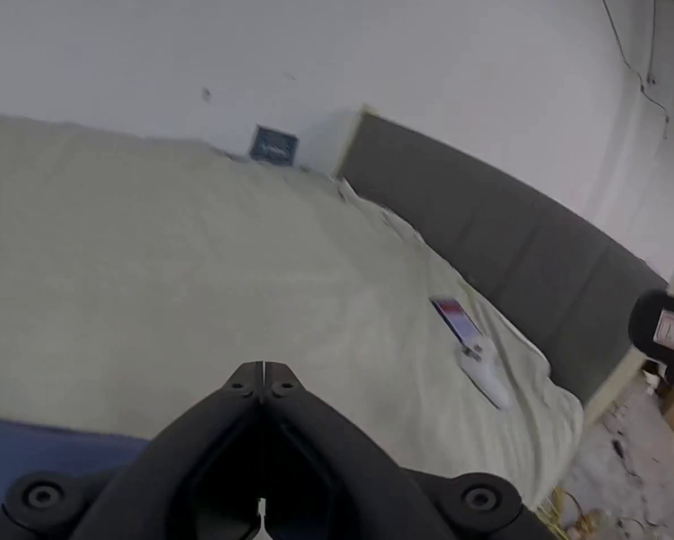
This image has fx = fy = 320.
- Quick one: depth of point [509, 31]?
- 53.1 inches
- how far away is point [34, 305] from the camera in this shot
- 8.8 inches
- Is it point [265, 35] or point [275, 412] that's farther from the camera?
- point [265, 35]
- Which is further off, point [453, 111] or point [119, 239]?
- point [453, 111]
- I'd like to know the distance between point [265, 35] and point [119, 239].
- 36.1 inches
- If you stretched a string from point [421, 1] straight to point [509, 31], how long would it be?
- 28.7 inches
- Tell me how far into the scene point [421, 1] sits, measured from the camera.
- 41.2 inches
